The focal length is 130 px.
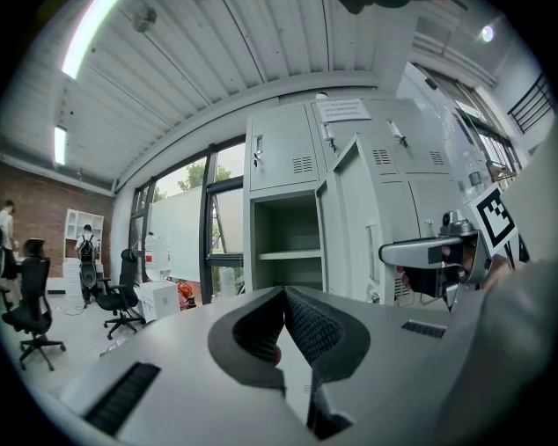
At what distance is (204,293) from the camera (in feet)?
4.108

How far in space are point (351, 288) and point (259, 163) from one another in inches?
20.37

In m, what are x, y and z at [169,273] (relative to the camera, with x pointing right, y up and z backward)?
(-1.074, -0.492, -1.043)

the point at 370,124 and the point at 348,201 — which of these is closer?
the point at 348,201

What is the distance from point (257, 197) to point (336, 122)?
44.7cm

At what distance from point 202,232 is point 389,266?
61.39 inches

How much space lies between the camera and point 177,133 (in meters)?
1.334

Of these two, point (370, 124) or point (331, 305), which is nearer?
point (331, 305)

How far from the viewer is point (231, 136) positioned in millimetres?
1521

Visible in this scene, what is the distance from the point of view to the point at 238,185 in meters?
1.377

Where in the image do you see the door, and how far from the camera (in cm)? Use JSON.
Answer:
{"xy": [351, 227], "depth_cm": 25.8}

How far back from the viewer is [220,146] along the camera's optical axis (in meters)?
1.605

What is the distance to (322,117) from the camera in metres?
0.457

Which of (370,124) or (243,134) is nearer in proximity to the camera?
(370,124)

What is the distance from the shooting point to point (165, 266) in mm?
1015

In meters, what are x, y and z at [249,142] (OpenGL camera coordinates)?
(-0.133, 0.364, -0.535)

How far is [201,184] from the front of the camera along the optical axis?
1626mm

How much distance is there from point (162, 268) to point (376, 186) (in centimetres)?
156.0
